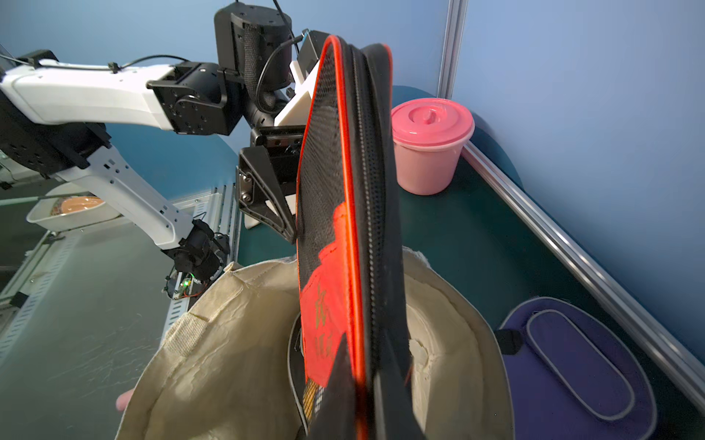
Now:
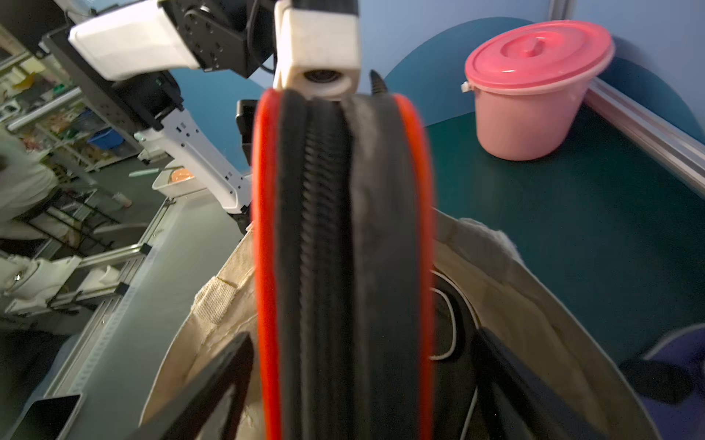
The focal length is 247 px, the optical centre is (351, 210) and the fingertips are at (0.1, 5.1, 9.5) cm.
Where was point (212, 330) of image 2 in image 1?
[180, 363]
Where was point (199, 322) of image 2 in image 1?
[168, 356]
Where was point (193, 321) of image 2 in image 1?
[162, 355]
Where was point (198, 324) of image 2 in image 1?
[167, 358]
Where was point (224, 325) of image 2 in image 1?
[192, 358]
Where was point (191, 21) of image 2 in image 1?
[180, 106]
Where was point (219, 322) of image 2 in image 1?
[188, 355]
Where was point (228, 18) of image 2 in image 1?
[208, 97]
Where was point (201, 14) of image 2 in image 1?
[190, 100]
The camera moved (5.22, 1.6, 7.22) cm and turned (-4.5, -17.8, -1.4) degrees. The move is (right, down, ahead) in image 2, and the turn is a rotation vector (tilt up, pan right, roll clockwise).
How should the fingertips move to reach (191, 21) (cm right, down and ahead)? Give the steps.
Same point in image 1: (180, 106)
Lens distortion: small
Corrected for the turn = (180, 106) rotated by (4.5, 17.8, 1.4) degrees = (275, 96)
Parallax in x = 275 - 191 = 84 px
Pixels from centre = 275 - 351 = -76 px
Depth = (focal length × move right - pixels from centre × move ahead) / parallax = (247 × 5.22 - (-76) × 7.22) / 84 = (1289.34 - (-548.72)) / 84 = 1838.06 / 84 = 21.9 cm
Right of the camera ≈ -14.3 cm
Down from the camera ≈ -15.7 cm
From the fingertips = (right, down, depth) - fingertips = (-14.3, -15.7, 21.9) - (0.1, 5.1, 9.5) = (-14.4, -20.8, 12.4) cm
Would the fingertips close on that exact spot? no
